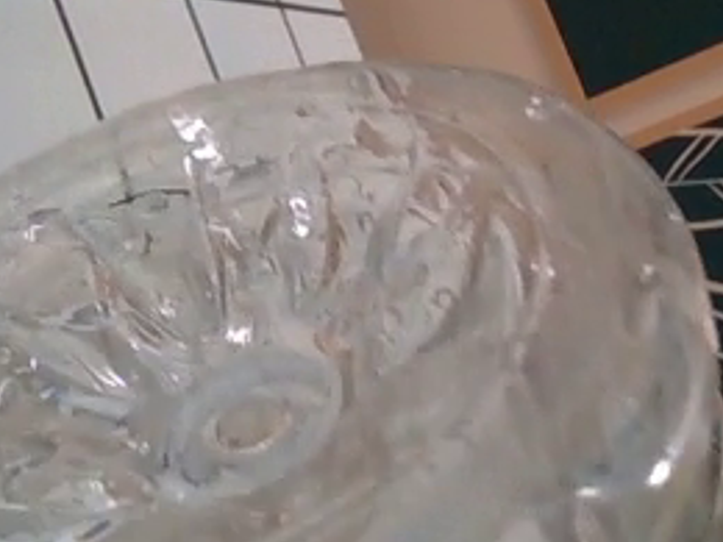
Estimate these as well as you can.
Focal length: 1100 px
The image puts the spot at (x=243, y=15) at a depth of 55.2 centimetres.
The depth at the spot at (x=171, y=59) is 47.3 centimetres.
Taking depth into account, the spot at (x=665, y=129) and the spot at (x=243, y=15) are 29.0 centimetres apart.
